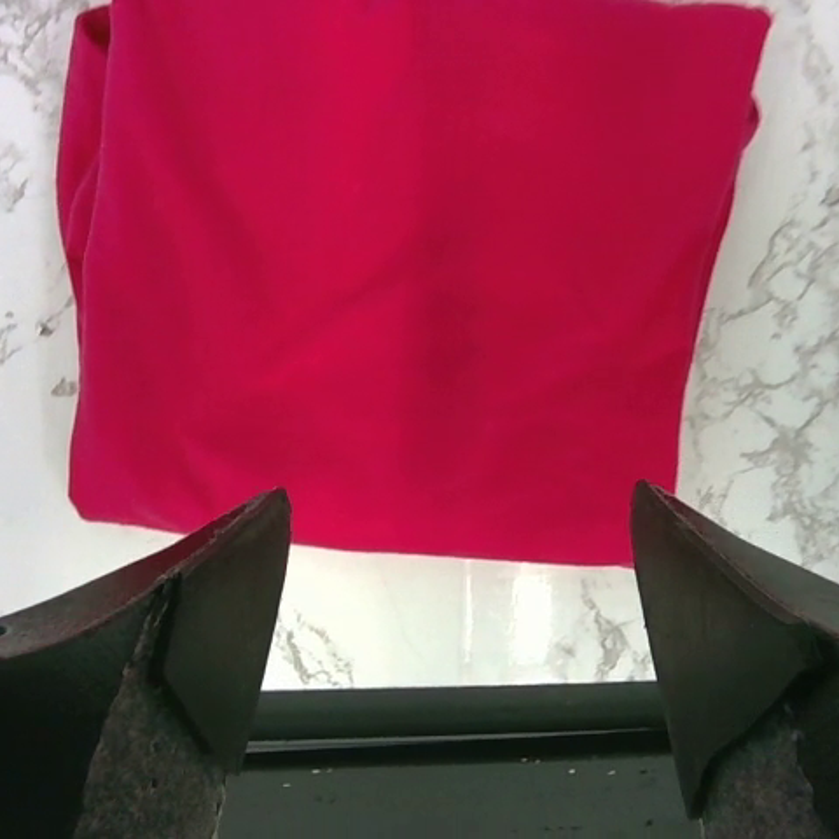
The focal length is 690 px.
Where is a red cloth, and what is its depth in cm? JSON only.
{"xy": [394, 243], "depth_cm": 25.9}
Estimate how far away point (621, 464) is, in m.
0.284
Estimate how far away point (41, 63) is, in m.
0.261
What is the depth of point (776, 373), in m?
0.309
